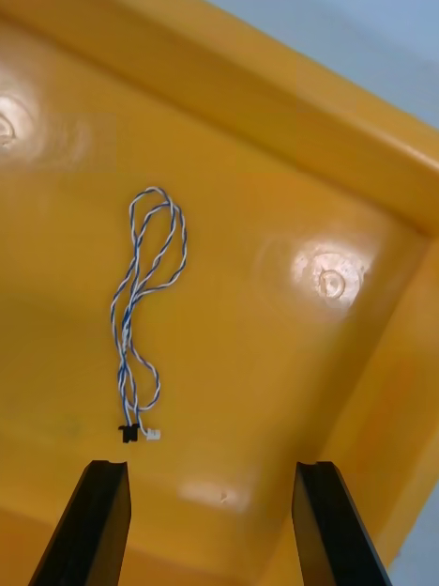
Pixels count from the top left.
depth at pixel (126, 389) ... 22.2 cm
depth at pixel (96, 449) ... 22.7 cm
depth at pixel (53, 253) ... 20.6 cm
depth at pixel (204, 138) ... 20.6 cm
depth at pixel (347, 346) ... 23.4 cm
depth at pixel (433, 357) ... 20.6 cm
